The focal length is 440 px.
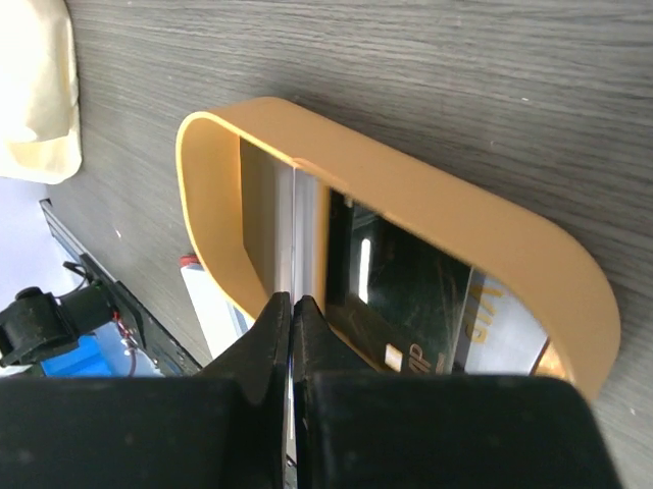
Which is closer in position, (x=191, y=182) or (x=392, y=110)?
(x=392, y=110)

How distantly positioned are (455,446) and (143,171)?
38.1 centimetres

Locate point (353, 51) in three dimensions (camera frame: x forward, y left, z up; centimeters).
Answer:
(16.6, -1.0, 7.2)

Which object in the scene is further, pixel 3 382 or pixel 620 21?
pixel 620 21

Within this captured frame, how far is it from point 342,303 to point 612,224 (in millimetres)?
107

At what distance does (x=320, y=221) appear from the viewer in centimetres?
18.1

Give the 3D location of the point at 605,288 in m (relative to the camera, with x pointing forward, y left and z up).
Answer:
(0.129, -0.079, -0.013)

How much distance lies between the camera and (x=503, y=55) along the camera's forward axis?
0.426ft

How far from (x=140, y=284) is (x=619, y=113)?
50.8cm

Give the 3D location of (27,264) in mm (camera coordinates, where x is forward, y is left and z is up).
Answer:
(819, 583, -39)

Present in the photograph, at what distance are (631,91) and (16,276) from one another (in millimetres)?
979

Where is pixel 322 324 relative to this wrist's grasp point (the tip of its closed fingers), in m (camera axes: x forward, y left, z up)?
(-0.038, -0.011, 0.000)

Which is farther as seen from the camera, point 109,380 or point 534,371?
point 534,371

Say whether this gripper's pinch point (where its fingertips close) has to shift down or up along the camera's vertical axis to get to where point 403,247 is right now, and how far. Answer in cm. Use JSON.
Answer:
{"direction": "up", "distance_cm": 1.9}

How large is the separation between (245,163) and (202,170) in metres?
0.021

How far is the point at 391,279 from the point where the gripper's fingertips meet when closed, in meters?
0.044

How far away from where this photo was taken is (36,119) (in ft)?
1.243

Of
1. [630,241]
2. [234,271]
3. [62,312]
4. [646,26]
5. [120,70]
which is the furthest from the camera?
[62,312]

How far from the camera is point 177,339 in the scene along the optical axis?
49.3 cm

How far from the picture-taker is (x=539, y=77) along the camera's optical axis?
0.412 ft

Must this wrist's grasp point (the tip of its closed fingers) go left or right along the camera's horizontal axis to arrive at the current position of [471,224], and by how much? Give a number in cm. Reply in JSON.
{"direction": "right", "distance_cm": 5.2}

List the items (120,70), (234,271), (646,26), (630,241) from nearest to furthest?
1. (646,26)
2. (630,241)
3. (234,271)
4. (120,70)

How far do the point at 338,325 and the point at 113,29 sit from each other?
0.261m

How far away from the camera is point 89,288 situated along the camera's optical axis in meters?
0.609

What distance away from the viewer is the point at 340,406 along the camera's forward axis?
34 millimetres

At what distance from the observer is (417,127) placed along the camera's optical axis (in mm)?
160

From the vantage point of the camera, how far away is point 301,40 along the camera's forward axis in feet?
0.597
